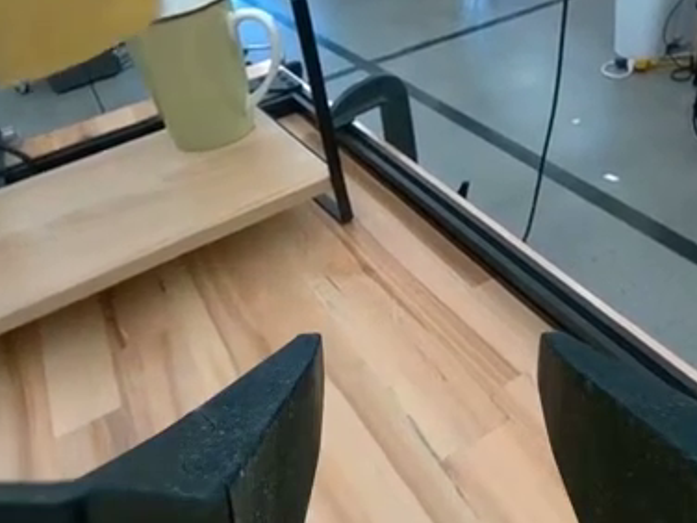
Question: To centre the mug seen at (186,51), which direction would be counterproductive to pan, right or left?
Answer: right

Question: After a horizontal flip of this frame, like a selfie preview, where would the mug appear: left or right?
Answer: right

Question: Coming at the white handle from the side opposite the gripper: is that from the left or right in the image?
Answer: left

